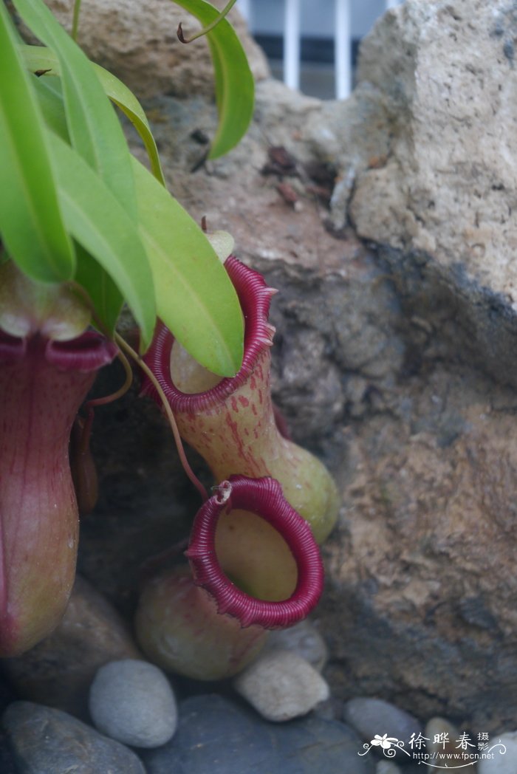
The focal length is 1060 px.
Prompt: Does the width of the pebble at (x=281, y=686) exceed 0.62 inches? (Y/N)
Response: Y

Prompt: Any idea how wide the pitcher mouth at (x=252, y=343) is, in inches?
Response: 2 inches

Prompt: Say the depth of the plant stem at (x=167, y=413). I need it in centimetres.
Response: The plant stem at (x=167, y=413) sits about 45 centimetres away.

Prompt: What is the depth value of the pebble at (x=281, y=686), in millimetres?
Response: It's 502 millimetres away.

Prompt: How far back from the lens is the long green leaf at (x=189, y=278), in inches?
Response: The long green leaf at (x=189, y=278) sits about 16 inches away.

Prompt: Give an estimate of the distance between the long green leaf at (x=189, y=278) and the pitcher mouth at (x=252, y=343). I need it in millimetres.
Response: It's about 45 millimetres.

